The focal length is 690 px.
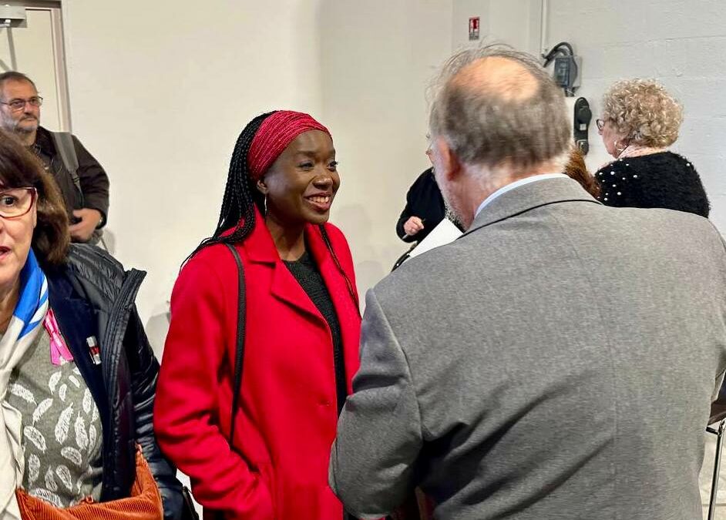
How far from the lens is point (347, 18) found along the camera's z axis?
12.9 feet

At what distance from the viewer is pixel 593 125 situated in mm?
3730

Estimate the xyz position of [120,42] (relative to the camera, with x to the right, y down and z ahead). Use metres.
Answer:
(-1.16, -1.04, 3.29)

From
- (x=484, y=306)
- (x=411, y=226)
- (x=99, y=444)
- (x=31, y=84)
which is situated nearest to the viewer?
(x=484, y=306)

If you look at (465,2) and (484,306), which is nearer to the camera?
(484,306)

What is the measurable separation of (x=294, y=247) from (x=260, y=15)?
2.47 m

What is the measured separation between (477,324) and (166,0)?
10.2ft

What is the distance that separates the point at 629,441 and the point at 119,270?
1.02m

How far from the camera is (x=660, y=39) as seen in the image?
3.36 m

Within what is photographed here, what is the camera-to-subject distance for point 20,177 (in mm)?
1234

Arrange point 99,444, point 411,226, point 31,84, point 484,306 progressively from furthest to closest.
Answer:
point 411,226 → point 31,84 → point 99,444 → point 484,306

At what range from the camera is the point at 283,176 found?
5.03 ft

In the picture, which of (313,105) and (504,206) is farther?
(313,105)

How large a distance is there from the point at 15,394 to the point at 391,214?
10.5 ft

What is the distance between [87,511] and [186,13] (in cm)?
284

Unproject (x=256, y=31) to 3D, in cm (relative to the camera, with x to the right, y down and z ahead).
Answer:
(-57, -122, 369)

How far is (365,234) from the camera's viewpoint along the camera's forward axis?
13.9 ft

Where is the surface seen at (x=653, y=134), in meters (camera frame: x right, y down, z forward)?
(1.06, -0.46, 2.50)

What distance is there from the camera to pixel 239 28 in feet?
11.9

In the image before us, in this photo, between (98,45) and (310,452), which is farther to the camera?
(98,45)

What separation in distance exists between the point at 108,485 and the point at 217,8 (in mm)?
2853

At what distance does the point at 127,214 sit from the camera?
11.4 ft

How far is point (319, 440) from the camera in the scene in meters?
1.46
